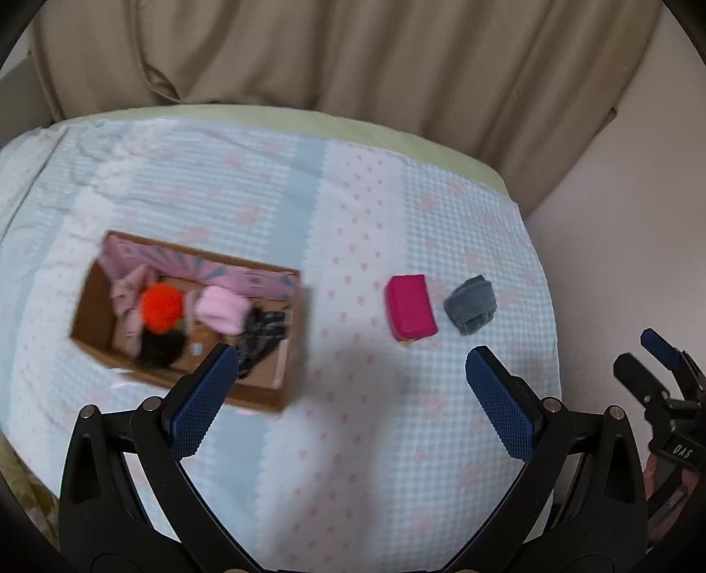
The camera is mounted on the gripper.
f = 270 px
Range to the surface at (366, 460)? Relative to the camera, the surface at (366, 460) sits at a depth of 11.4 inches.
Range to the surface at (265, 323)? Relative to the camera, the surface at (265, 323) sits at a depth of 13.7 inches.
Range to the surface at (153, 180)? Relative to the camera, the surface at (153, 180) sits at a depth of 16.7 inches.
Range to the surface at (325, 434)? Relative to the camera, the surface at (325, 434) sits at a depth of 11.8 inches.
